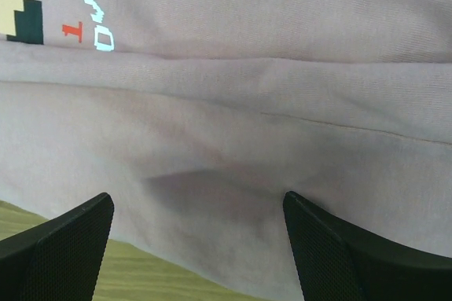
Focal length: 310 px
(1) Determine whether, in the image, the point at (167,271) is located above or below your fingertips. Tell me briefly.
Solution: In the image, the point at (167,271) is below the fingertips.
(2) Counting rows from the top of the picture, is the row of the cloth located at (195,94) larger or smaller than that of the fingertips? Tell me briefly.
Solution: The row number is smaller for the cloth located at (195,94).
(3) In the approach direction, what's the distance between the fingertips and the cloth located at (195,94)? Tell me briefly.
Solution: About 35 mm along the axis.
